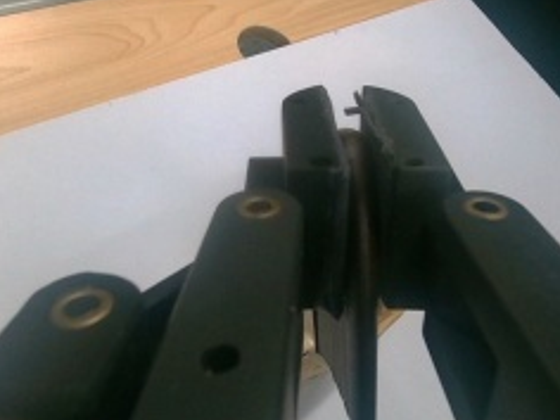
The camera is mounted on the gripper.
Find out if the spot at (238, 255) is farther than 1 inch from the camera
Yes
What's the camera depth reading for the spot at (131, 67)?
14.1 inches
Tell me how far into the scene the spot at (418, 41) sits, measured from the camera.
17.8 inches
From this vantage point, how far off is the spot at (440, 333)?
3.3 inches
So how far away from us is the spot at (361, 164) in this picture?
3.9 inches
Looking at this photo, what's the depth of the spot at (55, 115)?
12.7 inches
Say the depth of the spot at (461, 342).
3.0 inches
